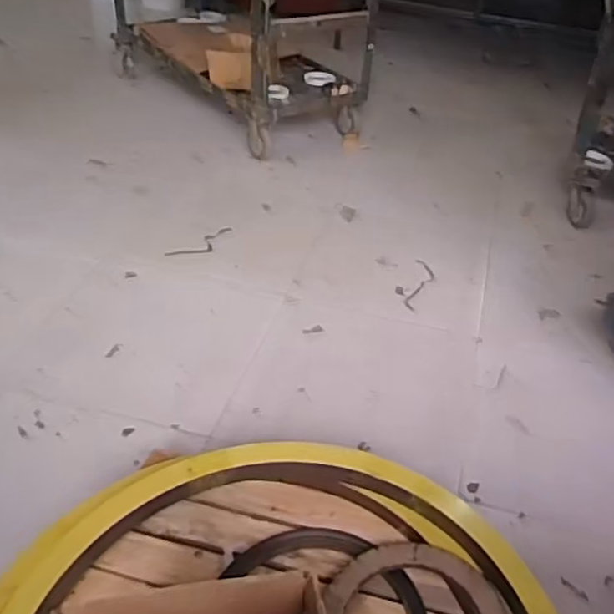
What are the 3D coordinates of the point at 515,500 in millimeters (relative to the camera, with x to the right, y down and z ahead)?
(483, 449, 1473)

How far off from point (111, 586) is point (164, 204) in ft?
5.064

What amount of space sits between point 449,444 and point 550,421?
0.984 feet

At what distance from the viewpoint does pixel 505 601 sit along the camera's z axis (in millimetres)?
1095

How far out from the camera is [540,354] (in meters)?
1.870

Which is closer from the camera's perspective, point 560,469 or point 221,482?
point 221,482

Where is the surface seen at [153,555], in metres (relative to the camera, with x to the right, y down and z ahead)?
(-0.289, 0.469, 1.249)

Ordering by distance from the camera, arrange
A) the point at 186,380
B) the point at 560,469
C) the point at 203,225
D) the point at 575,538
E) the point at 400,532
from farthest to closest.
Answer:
the point at 203,225 → the point at 186,380 → the point at 560,469 → the point at 575,538 → the point at 400,532

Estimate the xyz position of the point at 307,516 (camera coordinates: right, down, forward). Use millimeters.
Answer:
(1, 417, 1293)

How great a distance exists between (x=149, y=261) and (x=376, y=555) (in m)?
1.318

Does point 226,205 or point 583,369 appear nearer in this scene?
point 583,369

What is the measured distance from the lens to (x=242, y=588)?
81.0 cm

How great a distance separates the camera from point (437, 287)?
6.964 feet

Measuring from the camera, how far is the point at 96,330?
1856 mm

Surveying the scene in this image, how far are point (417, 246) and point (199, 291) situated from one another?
0.802 meters

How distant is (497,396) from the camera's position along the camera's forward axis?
68.22 inches

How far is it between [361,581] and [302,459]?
270 millimetres

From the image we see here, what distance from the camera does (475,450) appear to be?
1.587 meters

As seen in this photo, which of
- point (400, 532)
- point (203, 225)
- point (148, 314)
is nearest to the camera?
point (400, 532)

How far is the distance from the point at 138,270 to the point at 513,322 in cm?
118.4

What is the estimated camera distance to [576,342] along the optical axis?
6.336 feet

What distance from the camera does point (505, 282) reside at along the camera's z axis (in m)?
2.126

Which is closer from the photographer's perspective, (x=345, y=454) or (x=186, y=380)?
(x=345, y=454)
